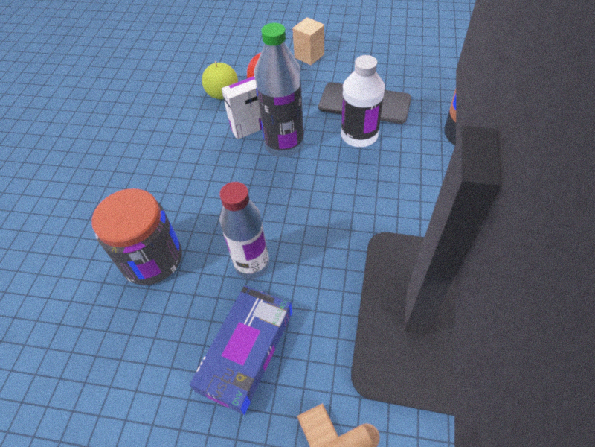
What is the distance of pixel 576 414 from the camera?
168 mm

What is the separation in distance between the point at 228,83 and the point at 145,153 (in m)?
0.18

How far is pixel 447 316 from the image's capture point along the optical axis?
1.763 feet

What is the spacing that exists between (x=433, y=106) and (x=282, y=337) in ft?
1.55

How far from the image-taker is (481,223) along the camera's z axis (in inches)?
13.65

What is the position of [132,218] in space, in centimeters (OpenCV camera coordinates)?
(-19.0, -0.6, 52.2)

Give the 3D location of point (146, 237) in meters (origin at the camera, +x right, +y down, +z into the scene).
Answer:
(-0.174, 0.016, 0.519)

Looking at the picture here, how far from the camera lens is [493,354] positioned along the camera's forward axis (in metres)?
0.28

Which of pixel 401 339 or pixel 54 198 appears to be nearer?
pixel 401 339

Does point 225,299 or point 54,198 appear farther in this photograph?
point 54,198

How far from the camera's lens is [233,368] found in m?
0.49

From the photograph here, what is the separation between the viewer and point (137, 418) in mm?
497

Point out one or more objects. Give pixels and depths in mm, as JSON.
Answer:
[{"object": "bottle", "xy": [362, 103], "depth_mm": 646}, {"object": "box", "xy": [242, 349], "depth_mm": 504}, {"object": "jar", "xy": [137, 236], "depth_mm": 509}]

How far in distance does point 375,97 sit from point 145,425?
1.663ft

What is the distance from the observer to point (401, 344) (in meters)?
0.52

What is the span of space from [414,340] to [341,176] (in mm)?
269

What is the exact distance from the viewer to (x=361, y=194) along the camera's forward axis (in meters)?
0.66

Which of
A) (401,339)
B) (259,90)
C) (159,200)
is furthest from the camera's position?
(159,200)
